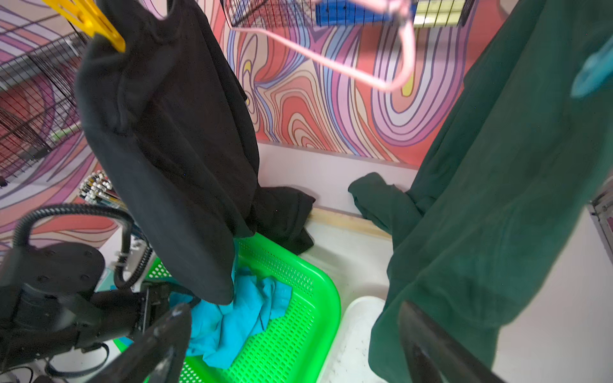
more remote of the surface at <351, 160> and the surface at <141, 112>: surface at <351, 160>
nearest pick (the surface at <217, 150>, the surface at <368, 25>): surface at <217, 150>
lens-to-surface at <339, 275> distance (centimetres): 46
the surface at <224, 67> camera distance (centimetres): 45
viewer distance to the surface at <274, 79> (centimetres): 64
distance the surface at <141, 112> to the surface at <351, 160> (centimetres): 56
